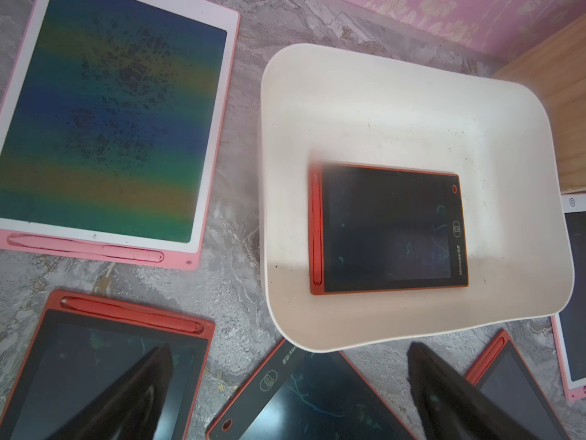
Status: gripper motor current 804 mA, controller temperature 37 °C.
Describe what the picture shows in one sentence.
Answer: Several red- and pink-framed LCD writing tablets lie on a grey marbled surface around a white plastic bin that has one red-framed tablet inside it.
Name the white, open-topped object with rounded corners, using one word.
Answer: bin
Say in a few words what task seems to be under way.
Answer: putting drawing tablets into a bin
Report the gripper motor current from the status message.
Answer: 804 mA
please estimate depth for the red stylus at (317, 228)
A rough figure will do.
Answer: 0.28 metres
Work out how far the point at (458, 143) is from the red stylus at (317, 228). A rough figure will do.
Answer: 0.26 metres
Camera-to-point at (238, 139) range? A rough figure will do.
Answer: 0.28 metres
How far off is the point at (28, 194) from whoever took this picture? A rough figure will do.
Answer: 0.21 metres
